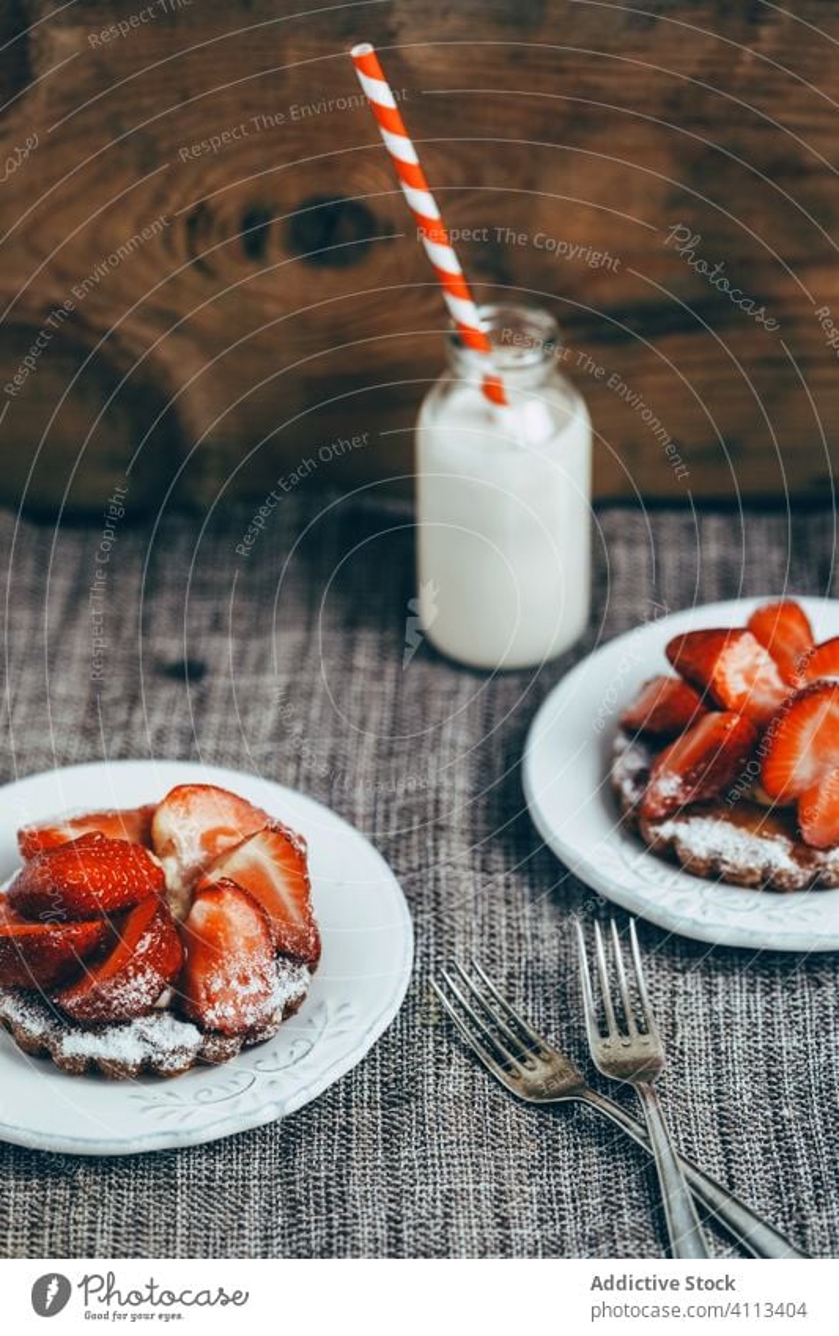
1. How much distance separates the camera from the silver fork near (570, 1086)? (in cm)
About 75.3 centimeters.
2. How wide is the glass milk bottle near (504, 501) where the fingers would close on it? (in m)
Approximately 0.062 meters.
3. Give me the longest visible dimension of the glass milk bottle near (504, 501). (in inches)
That's around 5.2 inches.
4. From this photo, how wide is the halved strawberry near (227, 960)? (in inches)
1.0 inches
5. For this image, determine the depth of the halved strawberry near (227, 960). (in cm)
The halved strawberry near (227, 960) sits about 74.4 centimeters away.
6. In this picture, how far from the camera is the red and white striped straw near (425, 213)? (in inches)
Estimated at 34.5 inches.
